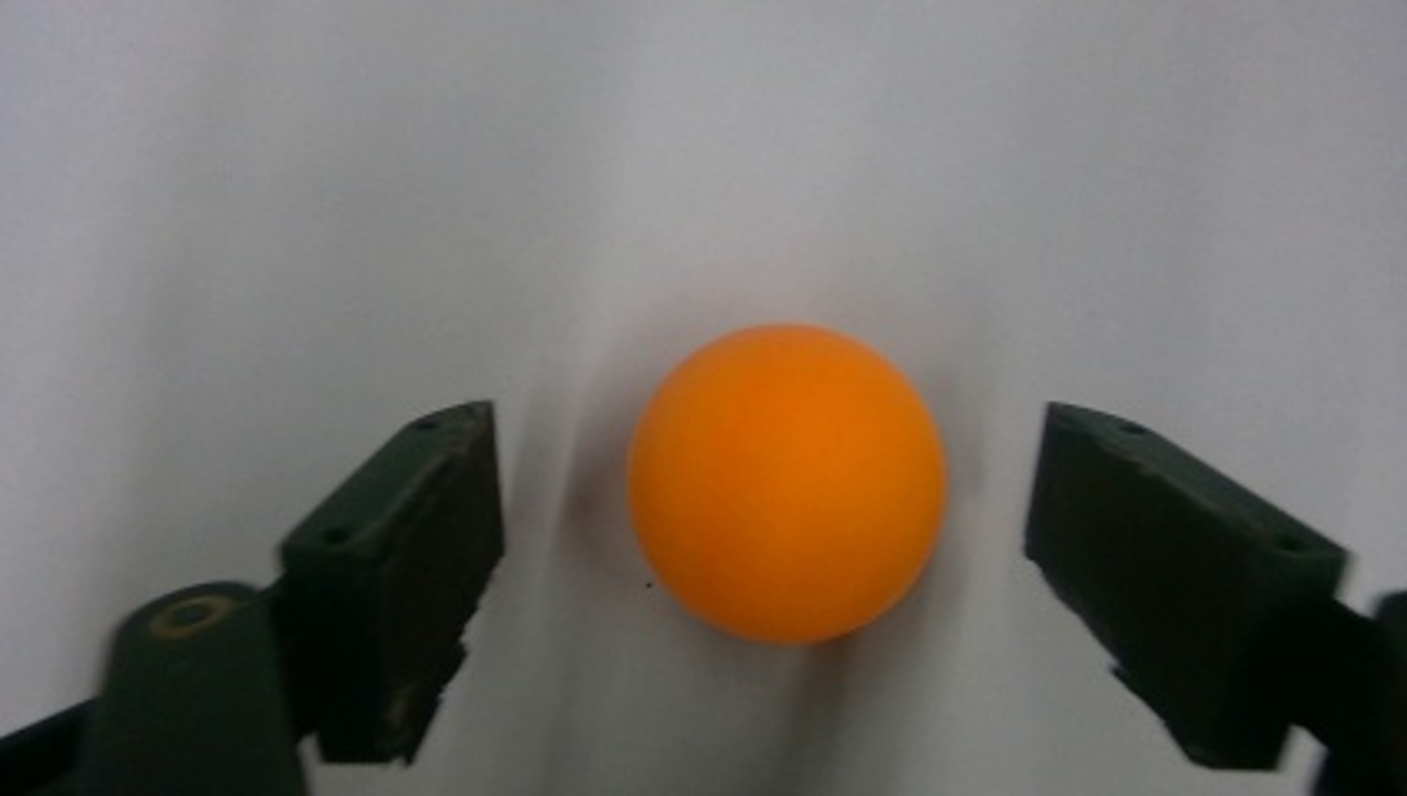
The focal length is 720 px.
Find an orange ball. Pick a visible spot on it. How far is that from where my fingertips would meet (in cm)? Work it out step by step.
Where the fingertips would meet: pixel (765, 446), depth ~ 11.4 cm
Orange ball: pixel (788, 475), depth ~ 7.9 cm
Forward = object depth - fingertip depth = 7.9 - 11.4 = -3.5 cm
Right of the fingertips ~ 0.0 cm
Down from the fingertips ~ 0.1 cm
Total distance = sqrt(forward**2 + right**2 + down**2) = sqrt((-3.5)**2 + 0.0**2 + 0.1**2) = 3.5 cm
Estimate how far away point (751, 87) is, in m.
0.123
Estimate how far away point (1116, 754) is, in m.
0.117
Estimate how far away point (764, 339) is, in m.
0.088
